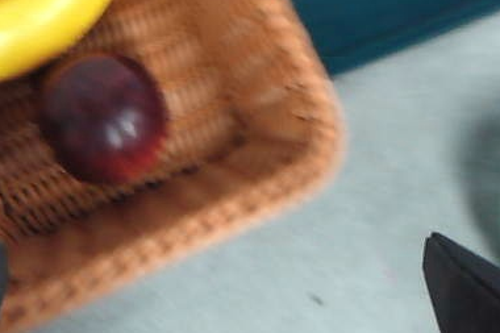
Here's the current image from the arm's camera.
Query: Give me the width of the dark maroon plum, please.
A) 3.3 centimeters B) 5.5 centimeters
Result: B) 5.5 centimeters
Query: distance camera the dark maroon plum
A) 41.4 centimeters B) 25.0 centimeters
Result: B) 25.0 centimeters
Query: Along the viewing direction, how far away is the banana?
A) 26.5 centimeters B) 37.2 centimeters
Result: A) 26.5 centimeters
